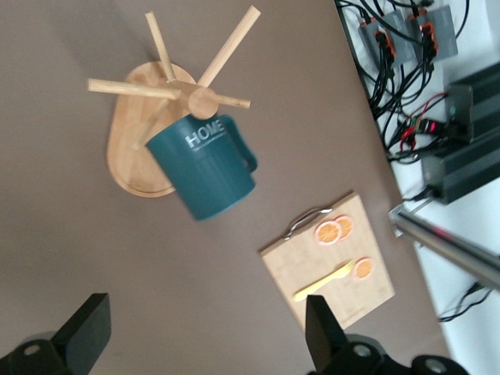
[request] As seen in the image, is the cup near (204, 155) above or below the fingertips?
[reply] Above.
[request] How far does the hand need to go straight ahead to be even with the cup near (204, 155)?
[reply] 157 millimeters.
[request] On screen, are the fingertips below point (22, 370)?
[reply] No.
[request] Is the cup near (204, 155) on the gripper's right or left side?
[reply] Left.
